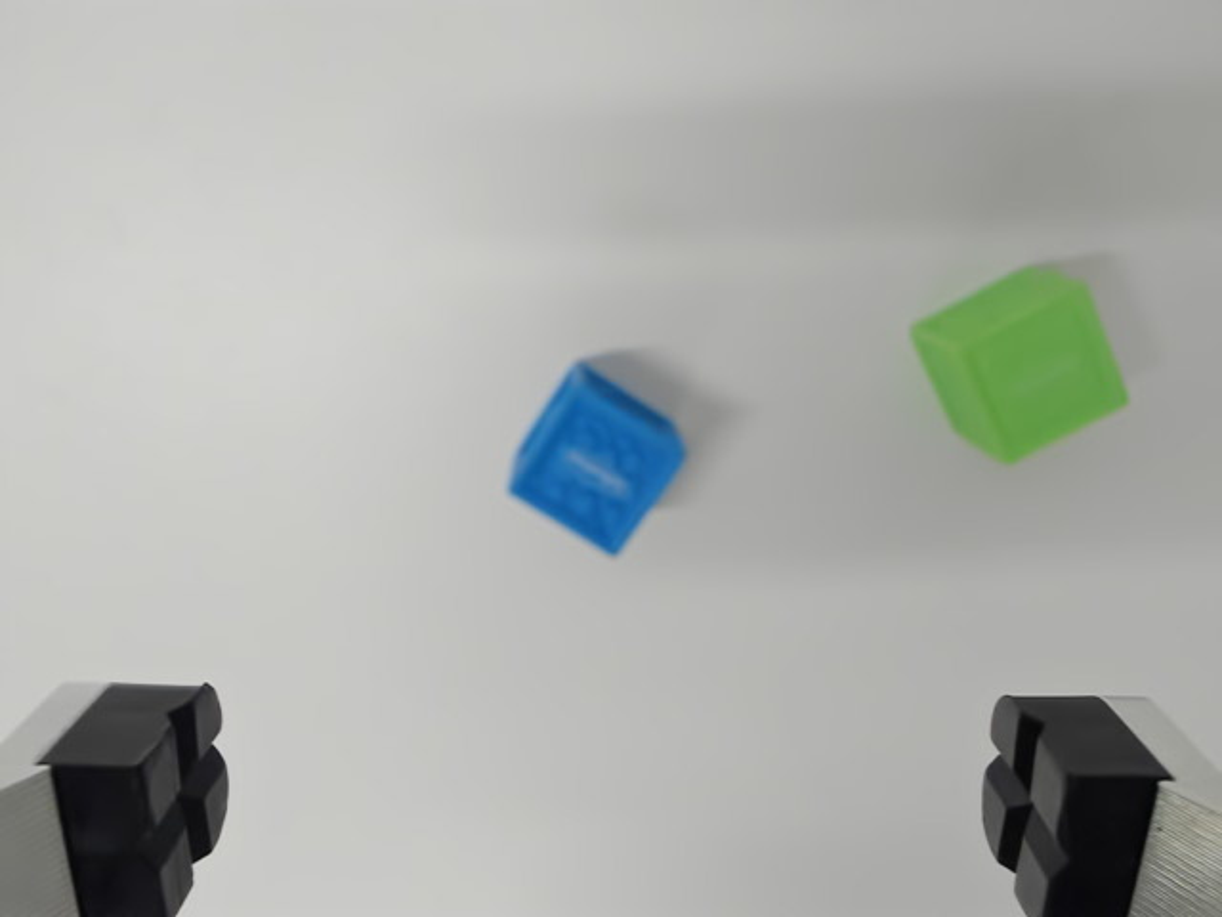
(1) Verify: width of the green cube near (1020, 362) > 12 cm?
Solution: No.
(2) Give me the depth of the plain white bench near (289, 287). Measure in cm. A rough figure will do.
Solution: 41 cm.
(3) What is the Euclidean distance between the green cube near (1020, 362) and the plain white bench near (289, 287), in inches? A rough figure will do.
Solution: 12 in.
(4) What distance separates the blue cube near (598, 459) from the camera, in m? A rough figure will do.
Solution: 0.39 m.
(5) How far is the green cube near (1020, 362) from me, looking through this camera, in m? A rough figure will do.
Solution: 0.38 m.
